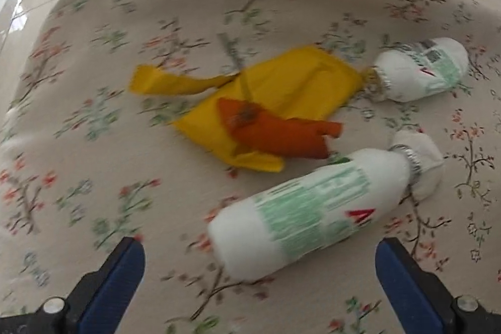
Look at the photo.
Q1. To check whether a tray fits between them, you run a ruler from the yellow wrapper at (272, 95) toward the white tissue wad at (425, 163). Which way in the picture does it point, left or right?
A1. right

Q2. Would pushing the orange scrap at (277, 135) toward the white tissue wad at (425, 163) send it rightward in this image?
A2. yes

